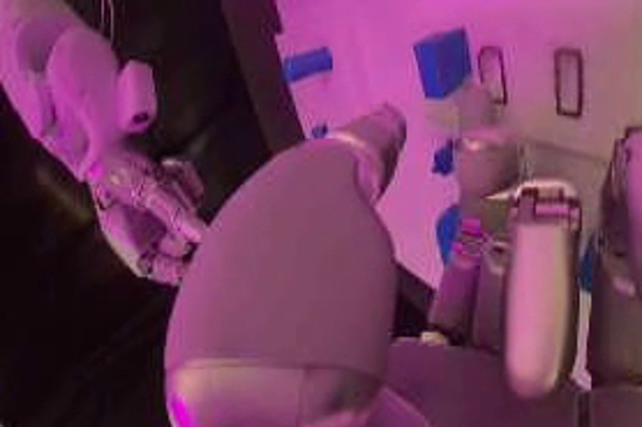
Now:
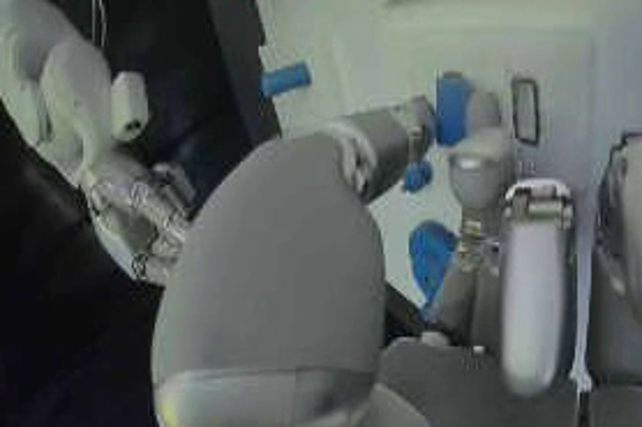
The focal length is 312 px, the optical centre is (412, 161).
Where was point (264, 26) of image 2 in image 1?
[281, 13]
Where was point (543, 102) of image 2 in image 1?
[587, 73]
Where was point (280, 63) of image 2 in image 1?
[299, 49]
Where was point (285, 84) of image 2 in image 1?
[304, 70]
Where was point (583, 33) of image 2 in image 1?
[626, 3]
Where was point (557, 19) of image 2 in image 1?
out of view
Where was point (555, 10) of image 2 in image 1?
out of view
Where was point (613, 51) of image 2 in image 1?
out of view
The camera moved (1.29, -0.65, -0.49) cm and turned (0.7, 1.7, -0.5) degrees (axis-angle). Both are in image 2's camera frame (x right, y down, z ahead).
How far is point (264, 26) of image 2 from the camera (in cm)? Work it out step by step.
Same point in image 1: (281, 13)
Lens distortion: too large to triangulate
Depth by eye ≈ 29.6 cm
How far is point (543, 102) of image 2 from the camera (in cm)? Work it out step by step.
Same point in image 1: (587, 73)
Lens distortion: too large to triangulate
Depth by eye ≈ 11.4 cm
